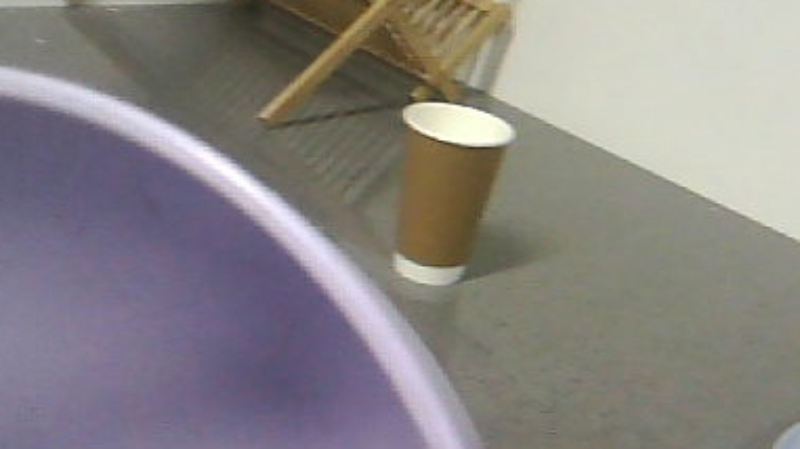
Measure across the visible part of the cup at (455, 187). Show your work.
Actual size ≈ 14.8 cm
Endpoints: (450, 283), (460, 105)
Apparent size = √((460 - 450)² + (283 - 105)²) = 178 px
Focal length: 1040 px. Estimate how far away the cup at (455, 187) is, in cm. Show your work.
Distance from the camera = focal length × actual size / apparent size = 1040 × 14.8 / 178 = 86.5 cm
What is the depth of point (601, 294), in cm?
91.6
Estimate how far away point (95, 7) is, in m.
1.344
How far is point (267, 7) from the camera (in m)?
1.514
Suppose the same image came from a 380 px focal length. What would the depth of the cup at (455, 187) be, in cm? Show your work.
Distance from the camera = focal length × actual size / apparent size = 380 × 14.8 / 178 = 31.6 cm
